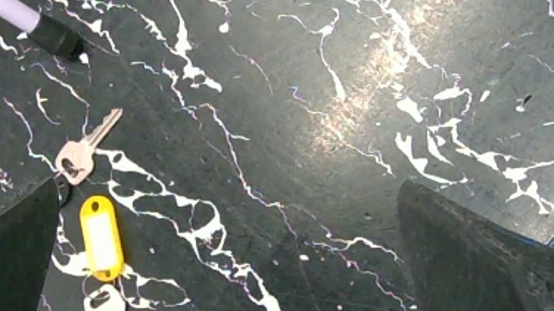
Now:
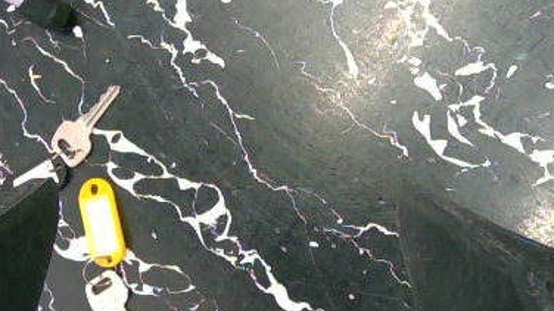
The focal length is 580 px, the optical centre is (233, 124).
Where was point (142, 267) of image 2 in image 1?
[139, 281]
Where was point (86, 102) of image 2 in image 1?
[89, 124]
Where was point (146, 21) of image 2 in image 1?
[149, 49]
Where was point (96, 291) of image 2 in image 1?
[94, 304]
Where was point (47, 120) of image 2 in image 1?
[52, 140]
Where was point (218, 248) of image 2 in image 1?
[213, 262]
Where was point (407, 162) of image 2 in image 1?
[391, 180]
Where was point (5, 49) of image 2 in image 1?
[14, 74]
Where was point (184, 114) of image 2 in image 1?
[183, 135]
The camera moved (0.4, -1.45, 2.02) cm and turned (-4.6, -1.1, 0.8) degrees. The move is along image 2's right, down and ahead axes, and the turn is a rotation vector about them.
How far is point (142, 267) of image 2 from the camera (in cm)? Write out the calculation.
Match in image 1: (139, 281)
Lens distortion: small
Without the rotation = (139, 281) rotated by (4.6, 1.1, -0.8) degrees = (154, 233)
Parallax in y = 233 - 267 = -34 px
Pixels from centre = 233 - 124 = 109 px
Depth = (focal length × move down - pixels from centre × move ahead) / parallax = (580 × (-1.45) - 109 × 2.02) / (-34) = (-841 - 220.18) / (-34) = -1061.18 / (-34) = 31.2 cm
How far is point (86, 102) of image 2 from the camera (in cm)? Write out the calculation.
Match in image 1: (89, 124)
Lens distortion: small
Without the rotation = (89, 124) rotated by (4.6, 1.1, -0.8) degrees = (100, 79)
Parallax in y = 79 - 102 = -23 px
Pixels from centre = 79 - 124 = -45 px
Depth = (focal length × move down - pixels from centre × move ahead) / parallax = (580 × (-1.45) - (-45) × 2.02) / (-23) = (-841 - (-90.9)) / (-23) = -750.1 / (-23) = 32.6 cm
